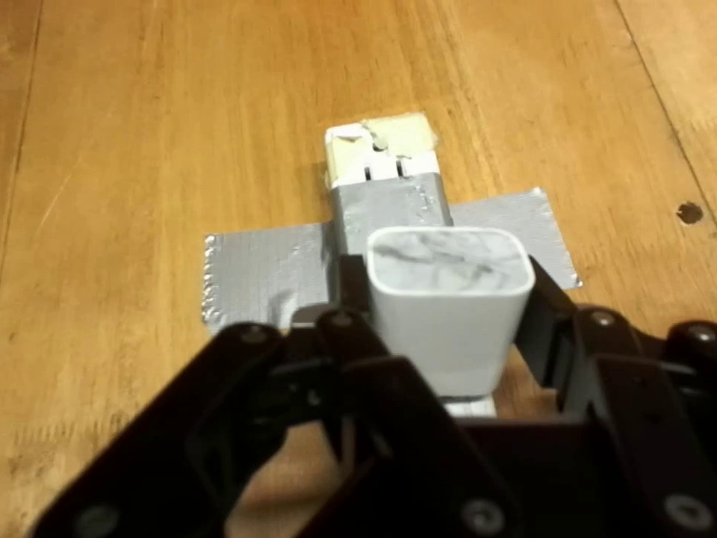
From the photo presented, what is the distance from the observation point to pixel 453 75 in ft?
0.884

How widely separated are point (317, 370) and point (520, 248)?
0.074 meters

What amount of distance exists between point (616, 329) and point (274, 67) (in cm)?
22.1

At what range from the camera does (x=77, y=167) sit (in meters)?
0.267

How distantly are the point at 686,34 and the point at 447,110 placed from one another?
12.3 centimetres

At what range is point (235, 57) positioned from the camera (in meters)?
0.287

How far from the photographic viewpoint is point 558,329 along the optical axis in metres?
0.137

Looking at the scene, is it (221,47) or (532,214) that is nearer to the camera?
(532,214)

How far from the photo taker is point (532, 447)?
0.302 ft

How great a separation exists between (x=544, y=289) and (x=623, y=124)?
5.59 inches

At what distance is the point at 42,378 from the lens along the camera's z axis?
0.224 metres

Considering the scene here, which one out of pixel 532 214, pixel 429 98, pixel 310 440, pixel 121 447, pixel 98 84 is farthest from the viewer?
pixel 98 84

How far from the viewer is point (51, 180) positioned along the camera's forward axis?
0.265 meters

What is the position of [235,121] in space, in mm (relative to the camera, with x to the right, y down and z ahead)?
(-61, -74, 270)

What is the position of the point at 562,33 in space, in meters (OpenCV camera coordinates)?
(0.102, -0.118, 0.274)

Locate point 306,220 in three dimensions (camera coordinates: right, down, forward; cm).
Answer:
(-2.3, -2.2, 24.4)

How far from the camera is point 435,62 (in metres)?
0.274

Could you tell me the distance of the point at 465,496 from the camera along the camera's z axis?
0.235 feet

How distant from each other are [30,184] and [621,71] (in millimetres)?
292

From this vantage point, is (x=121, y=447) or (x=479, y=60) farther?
(x=479, y=60)

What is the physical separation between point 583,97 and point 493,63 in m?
0.046

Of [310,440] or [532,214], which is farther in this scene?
[532,214]

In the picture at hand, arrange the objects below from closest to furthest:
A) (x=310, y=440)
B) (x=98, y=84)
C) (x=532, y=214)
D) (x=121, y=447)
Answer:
(x=121, y=447) → (x=310, y=440) → (x=532, y=214) → (x=98, y=84)
